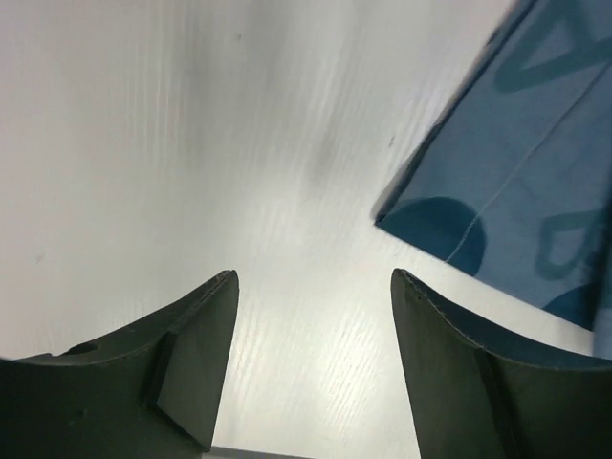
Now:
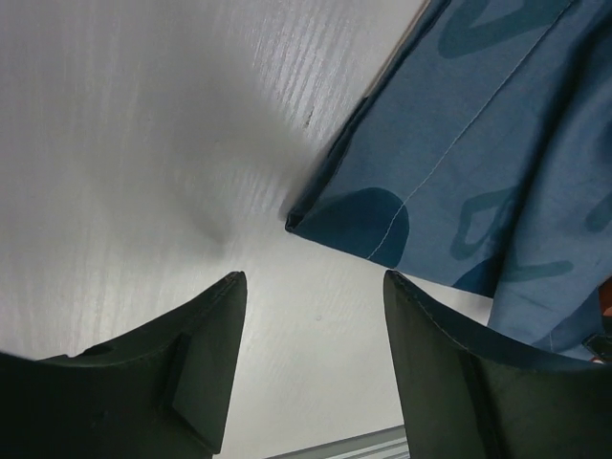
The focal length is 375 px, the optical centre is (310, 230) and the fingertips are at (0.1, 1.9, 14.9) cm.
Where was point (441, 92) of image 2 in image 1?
[503, 120]
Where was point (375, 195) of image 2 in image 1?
[448, 203]
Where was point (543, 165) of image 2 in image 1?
out of view
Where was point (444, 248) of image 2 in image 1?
[527, 265]
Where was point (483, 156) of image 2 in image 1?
[556, 176]
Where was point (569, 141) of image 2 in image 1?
out of view
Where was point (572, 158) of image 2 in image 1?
out of view
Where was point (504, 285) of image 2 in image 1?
[603, 313]
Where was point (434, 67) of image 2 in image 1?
[493, 100]
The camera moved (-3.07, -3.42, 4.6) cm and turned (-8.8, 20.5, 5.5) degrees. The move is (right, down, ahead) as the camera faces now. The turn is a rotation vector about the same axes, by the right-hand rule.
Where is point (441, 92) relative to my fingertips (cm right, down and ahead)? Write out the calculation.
Same point in image 1: (503, 120)
Lens distortion: small
Corrected for the turn = (503, 120) rotated by (8.8, -20.5, -5.5) degrees = (347, 58)
Shift in x = 347 - 441 = -94 px
Pixels from centre = 347 - 310 = 37 px
Depth = (focal length * move right - pixels from centre * move ahead) / shift = (375 * (-3.07) - 37 * 4.6) / (-94) = (-1151.25 - 170.2) / (-94) = -1321.45 / (-94) = 14.1 cm
Right of the camera = (x - centre x) * depth / focal length = (441 - 310) * 14.1 / 375 = 4.9 cm
Down from the camera = (y - centre y) * depth / focal length = (92 - 230) * 14.1 / 375 = -5.2 cm
From the fingertips = (right, down, depth) - fingertips = (4.9, -5.2, 14.1) - (0.1, 1.9, 14.9) = (4.8, -7.1, -0.8) cm
Between the fingers? no
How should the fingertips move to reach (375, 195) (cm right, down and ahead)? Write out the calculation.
Same point in image 1: (448, 203)
Lens distortion: small
Corrected for the turn = (448, 203) rotated by (8.8, -20.5, -5.5) degrees = (304, 141)
Shift in x = 304 - 375 = -71 px
Pixels from centre = 304 - 310 = -6 px
Depth = (focal length * move right - pixels from centre * move ahead) / shift = (375 * (-3.07) - (-6) * 4.6) / (-71) = (-1151.25 - (-27.6)) / (-71) = -1123.65 / (-71) = 15.8 cm
Right of the camera = (x - centre x) * depth / focal length = (375 - 310) * 15.8 / 375 = 2.7 cm
Down from the camera = (y - centre y) * depth / focal length = (195 - 230) * 15.8 / 375 = -1.5 cm
From the fingertips = (right, down, depth) - fingertips = (2.7, -1.5, 15.8) - (0.1, 1.9, 14.9) = (2.6, -3.4, 0.9) cm
Between the fingers? no
